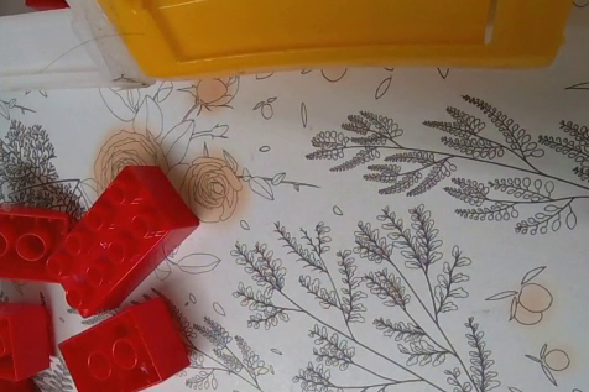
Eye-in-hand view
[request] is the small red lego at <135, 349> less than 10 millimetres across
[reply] No.
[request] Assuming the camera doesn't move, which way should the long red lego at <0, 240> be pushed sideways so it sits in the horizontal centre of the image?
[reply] Right.
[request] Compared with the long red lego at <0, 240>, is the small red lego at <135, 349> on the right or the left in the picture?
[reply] Right.
